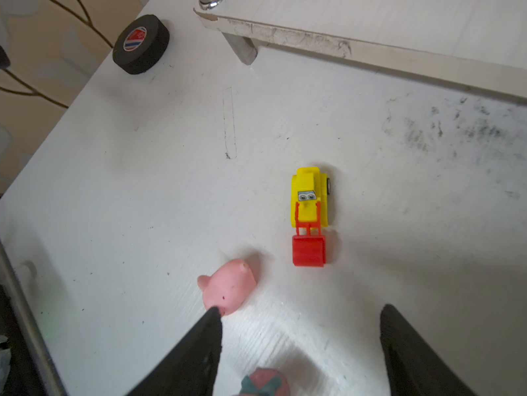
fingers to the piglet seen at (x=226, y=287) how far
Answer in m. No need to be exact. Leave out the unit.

0.09

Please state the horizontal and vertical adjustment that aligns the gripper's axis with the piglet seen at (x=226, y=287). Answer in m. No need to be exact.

left: 0.05, down: 0.05

